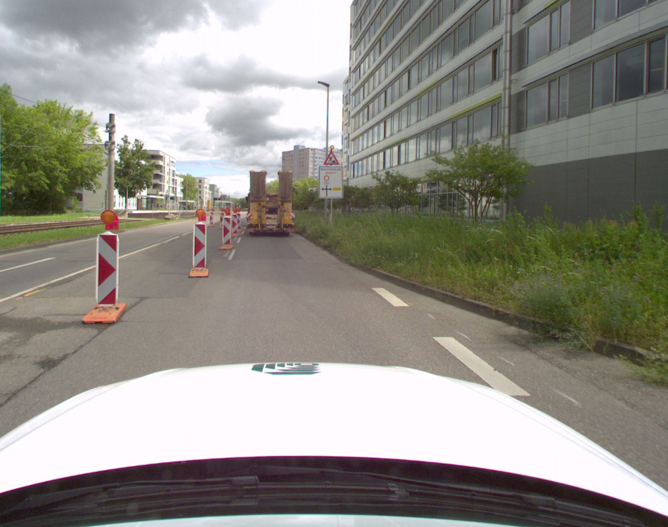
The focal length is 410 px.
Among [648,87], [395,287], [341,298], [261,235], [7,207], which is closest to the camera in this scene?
[341,298]

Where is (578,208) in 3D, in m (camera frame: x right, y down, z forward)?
(10.37, -2.47, 19.12)

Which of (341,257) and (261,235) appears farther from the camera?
(261,235)

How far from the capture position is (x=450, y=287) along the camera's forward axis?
288 inches

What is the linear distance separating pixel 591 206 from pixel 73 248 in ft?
67.8

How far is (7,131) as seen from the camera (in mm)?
42619

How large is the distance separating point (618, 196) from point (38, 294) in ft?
63.6

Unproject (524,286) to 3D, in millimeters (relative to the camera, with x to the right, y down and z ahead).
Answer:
(2186, 232, 5236)

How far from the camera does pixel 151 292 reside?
23.4ft

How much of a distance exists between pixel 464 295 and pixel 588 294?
1762 mm

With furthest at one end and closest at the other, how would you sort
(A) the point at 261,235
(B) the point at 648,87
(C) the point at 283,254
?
1. (A) the point at 261,235
2. (B) the point at 648,87
3. (C) the point at 283,254

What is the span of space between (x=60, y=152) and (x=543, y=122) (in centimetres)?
5730

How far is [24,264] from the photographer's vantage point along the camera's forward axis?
1001cm

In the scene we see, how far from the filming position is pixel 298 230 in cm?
2406

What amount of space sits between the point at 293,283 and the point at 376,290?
1662 mm

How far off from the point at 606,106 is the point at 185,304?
60.7 ft

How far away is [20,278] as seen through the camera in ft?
26.6

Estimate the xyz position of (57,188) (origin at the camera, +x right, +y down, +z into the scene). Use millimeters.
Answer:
(-38692, -10070, 51861)

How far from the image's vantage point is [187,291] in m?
7.45

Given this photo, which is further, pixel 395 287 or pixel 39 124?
pixel 39 124

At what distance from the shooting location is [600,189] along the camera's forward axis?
17992 millimetres

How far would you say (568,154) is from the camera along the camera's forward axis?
19464 millimetres

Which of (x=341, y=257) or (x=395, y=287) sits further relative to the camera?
(x=341, y=257)
